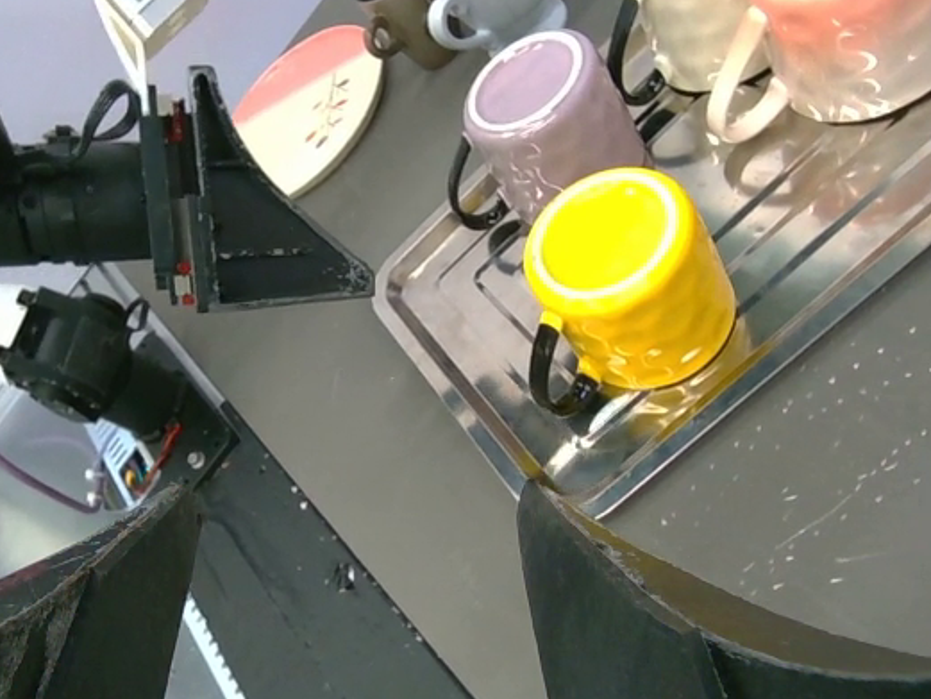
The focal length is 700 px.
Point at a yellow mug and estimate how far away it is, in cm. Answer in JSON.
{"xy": [628, 277], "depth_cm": 31.4}
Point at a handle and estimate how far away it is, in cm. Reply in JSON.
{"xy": [751, 122], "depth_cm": 38.8}
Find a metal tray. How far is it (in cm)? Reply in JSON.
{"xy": [817, 211], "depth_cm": 36.2}
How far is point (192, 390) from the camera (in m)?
0.605
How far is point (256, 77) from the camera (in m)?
0.801
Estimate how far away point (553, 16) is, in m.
0.523
